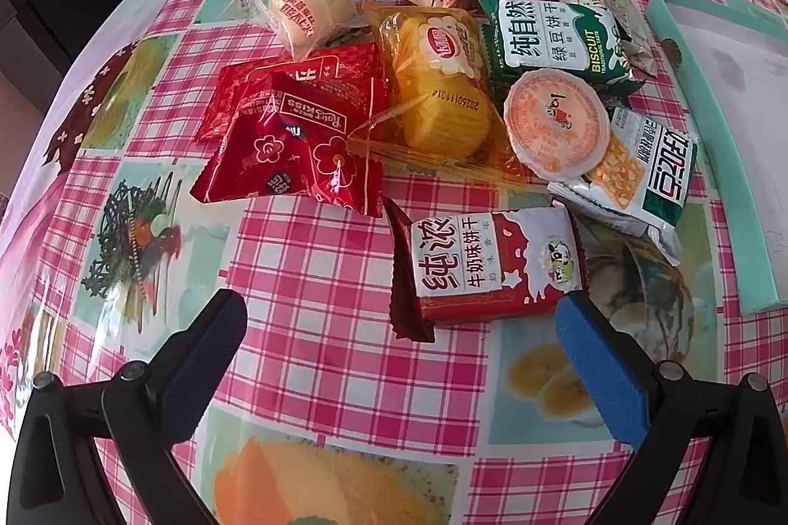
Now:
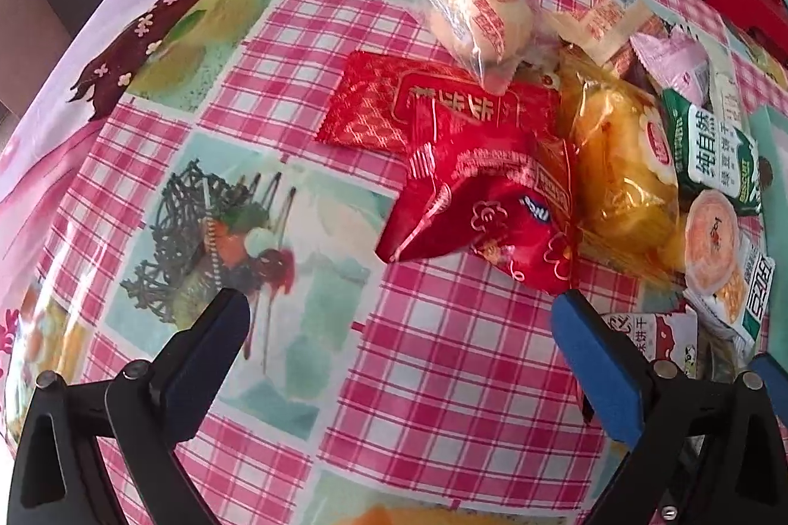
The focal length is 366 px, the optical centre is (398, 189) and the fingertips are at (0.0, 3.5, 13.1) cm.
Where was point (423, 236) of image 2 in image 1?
[220, 176]
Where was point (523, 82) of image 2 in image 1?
[349, 46]
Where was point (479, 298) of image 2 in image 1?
[313, 232]
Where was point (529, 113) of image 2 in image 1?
[348, 68]
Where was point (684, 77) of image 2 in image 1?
out of view
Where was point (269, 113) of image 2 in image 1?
[167, 133]
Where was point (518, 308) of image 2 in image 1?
[351, 236]
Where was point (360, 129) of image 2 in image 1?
[219, 123]
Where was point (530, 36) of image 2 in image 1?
[346, 6]
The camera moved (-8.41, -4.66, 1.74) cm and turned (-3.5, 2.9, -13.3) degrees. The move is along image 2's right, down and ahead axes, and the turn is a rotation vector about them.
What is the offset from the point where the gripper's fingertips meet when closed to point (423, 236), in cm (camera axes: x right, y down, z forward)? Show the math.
Same point in image 1: (220, 176)
Lens distortion: too large to triangulate
Estimated depth ≈ 11.6 cm
Right of the camera = (x − centre x) × depth ÷ focal length = (423 − 398) × 11.6 ÷ 366 = 0.8 cm
Down from the camera = (y − centre y) × depth ÷ focal length = (236 − 189) × 11.6 ÷ 366 = 1.5 cm
From the fingertips = (right, down, depth) − fingertips = (0.8, 1.5, 11.6) − (0.0, 3.5, 13.1) = (0.8, -2.0, -1.5) cm
Is that point where the fingertips would close? no
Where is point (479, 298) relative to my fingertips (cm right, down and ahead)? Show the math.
Same point in image 1: (313, 232)
Lens distortion: small
With the camera's turn undone = (313, 232) rotated by (3.5, -2.9, 13.3) degrees = (289, 187)
Parallax in x = 289 − 479 = -190 px
Pixels from centre = 289 − 398 = -109 px
Depth = (focal length × move right − pixels from centre × move ahead) ÷ parallax = (366 × (-8.41) − (-109) × 1.74) ÷ (-190) = (-3078.06 − (-189.66)) ÷ (-190) = -2888.4 ÷ (-190) = 15.2 cm
Right of the camera ≈ 3.5 cm
Down from the camera ≈ 4.8 cm
From the fingertips = (right, down, depth) − fingertips = (3.5, 4.8, 15.2) − (0.0, 3.5, 13.1) = (3.5, 1.3, 2.1) cm
Is that point where the fingertips would close? no
